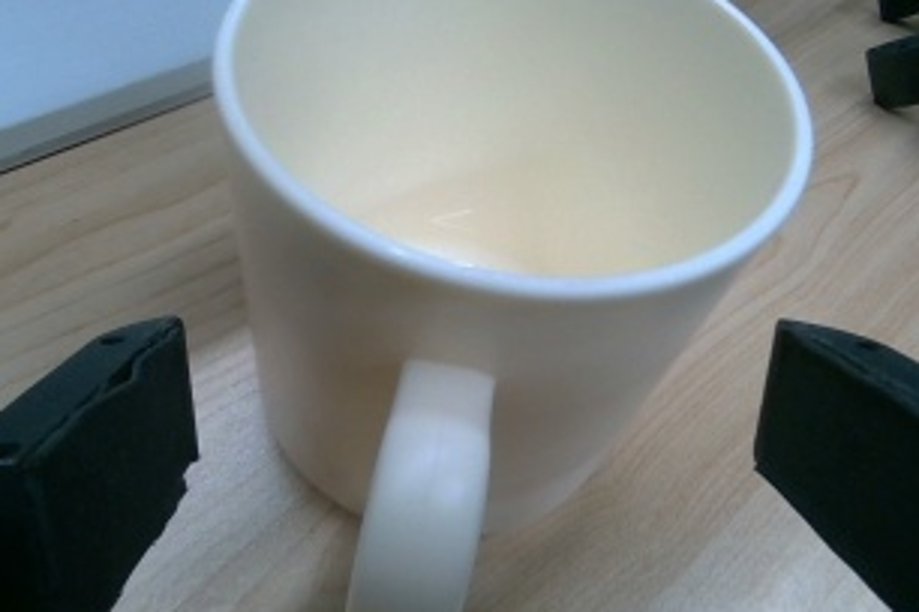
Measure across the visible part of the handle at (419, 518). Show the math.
True size: about 1.2 cm
Opposite edges: (368, 506), (479, 532)
Size in pixels = sqrt((479 - 368)^2 + (532 - 506)^2) = 114 px
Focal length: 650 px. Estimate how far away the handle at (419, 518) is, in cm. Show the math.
Depth = focal length * true size / size in pixels = 650 * 1.2 / 114 = 6.8 cm
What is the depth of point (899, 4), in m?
0.281
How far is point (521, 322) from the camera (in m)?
0.070
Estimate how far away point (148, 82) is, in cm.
19.6
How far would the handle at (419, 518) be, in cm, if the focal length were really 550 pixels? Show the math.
Depth = focal length * true size / size in pixels = 550 * 1.2 / 114 = 5.8 cm
